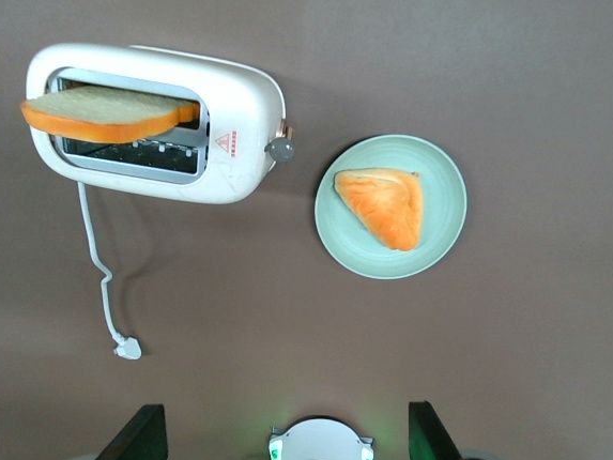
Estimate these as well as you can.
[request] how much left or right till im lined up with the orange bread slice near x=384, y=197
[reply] Right: 92 millimetres.
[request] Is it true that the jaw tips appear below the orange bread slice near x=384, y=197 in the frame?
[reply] Yes.
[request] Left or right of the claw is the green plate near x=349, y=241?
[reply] Right.
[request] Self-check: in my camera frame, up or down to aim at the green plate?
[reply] Up.
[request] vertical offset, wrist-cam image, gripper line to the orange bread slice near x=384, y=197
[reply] Up: 81 millimetres.
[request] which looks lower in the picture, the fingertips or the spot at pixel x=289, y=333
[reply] The fingertips.
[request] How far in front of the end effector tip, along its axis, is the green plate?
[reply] 432 millimetres.
